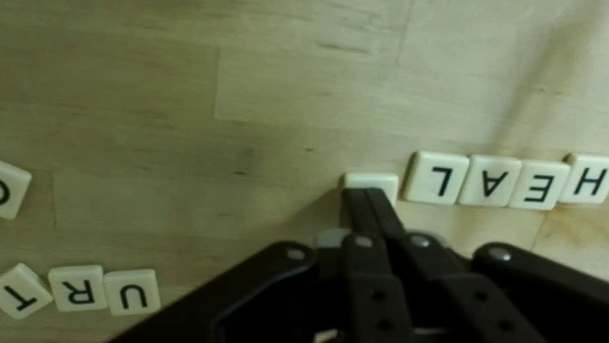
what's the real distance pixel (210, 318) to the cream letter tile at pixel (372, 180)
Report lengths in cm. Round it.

That's roughly 9 centimeters.

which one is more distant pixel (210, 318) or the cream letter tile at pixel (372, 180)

The more distant is the cream letter tile at pixel (372, 180).

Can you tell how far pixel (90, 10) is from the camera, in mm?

Around 134 millimeters.

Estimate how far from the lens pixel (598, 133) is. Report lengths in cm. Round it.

18 centimeters, roughly.

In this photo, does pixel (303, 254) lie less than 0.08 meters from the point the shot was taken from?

no

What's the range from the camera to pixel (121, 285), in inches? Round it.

About 7 inches.

